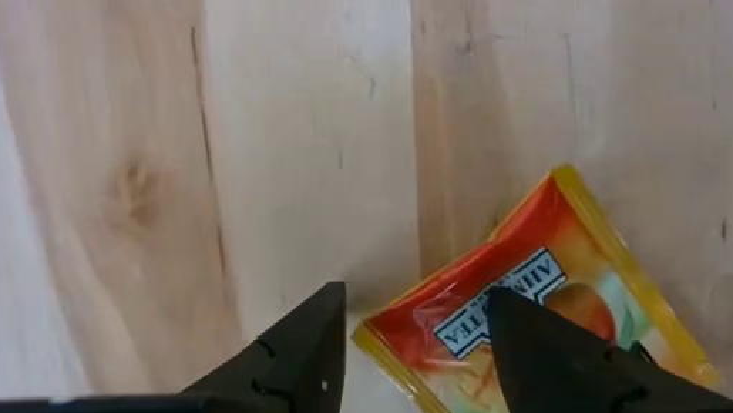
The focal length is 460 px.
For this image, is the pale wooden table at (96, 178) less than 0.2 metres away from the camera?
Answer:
Yes
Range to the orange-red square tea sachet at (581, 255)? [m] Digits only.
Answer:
0.107
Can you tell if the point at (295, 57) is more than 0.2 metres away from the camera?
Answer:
No
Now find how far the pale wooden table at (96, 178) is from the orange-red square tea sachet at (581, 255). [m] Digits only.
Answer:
0.112
